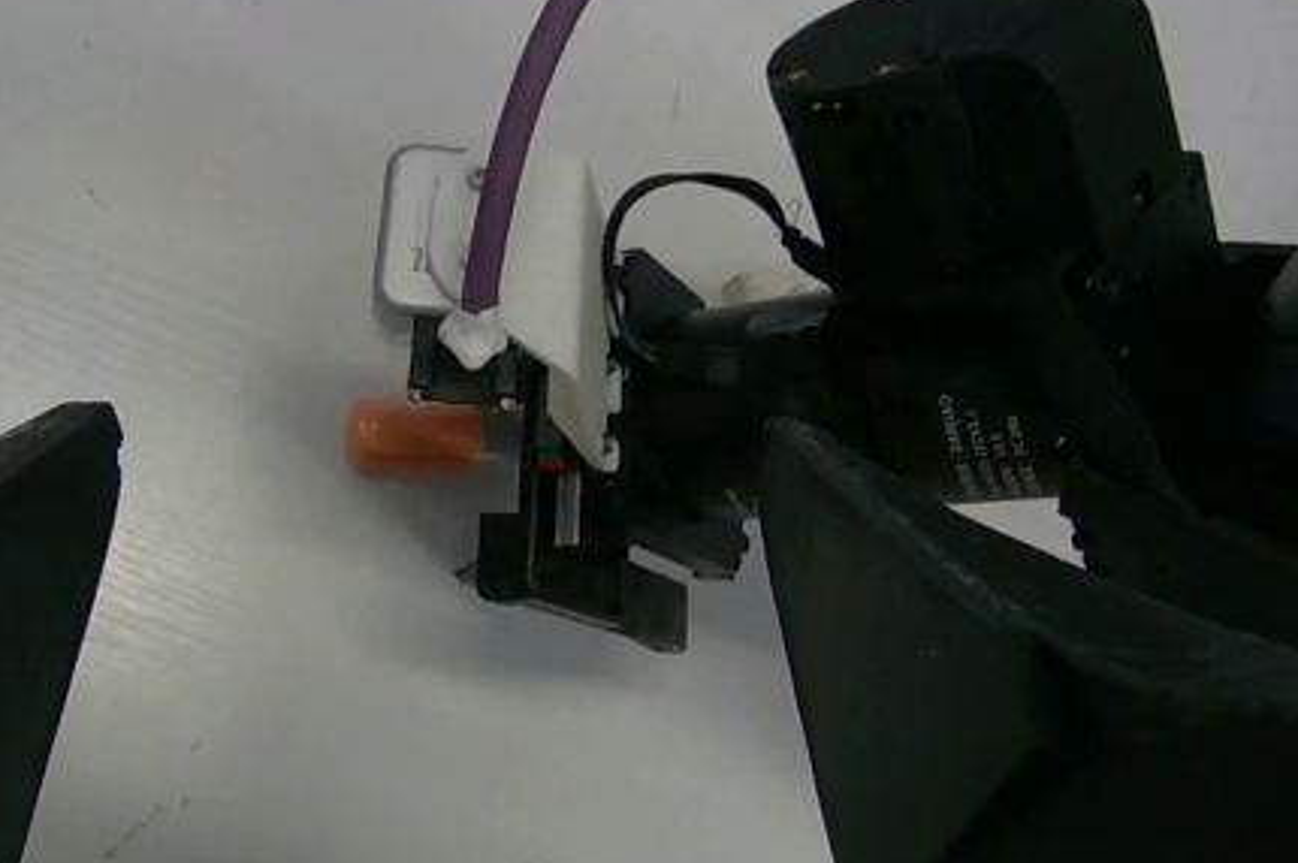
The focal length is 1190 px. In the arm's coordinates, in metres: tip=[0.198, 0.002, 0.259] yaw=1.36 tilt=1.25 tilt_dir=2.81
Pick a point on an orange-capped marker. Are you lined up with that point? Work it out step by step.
Orange-capped marker: pixel (396, 439)
Spot straight below the gripper: (197, 612)
Error right in the image ≈ 0.057 m
Error up in the image ≈ 0.057 m
Image right, in the arm's axes = (cos(yaw), sin(yaw)) = (cos(1.36), sin(1.36)) = (0.209, 0.978)
Image up, in the arm's axes = (-sin(yaw), cos(yaw)) = (-0.978, 0.209)
Move = error right × image right + error up × image up = 0.057 × (0.209, 0.978) + 0.057 × (-0.978, 0.209) = (-0.044, 0.068) m
Goal = tip + move = (0.198, 0.002) + (-0.044, 0.068) = (0.154, 0.070) m
Distance to move = √((-0.044)² + 0.068²) = 0.081 m
Lined up (within 0.02 m)? 0.081 ≥ 0.02, so no
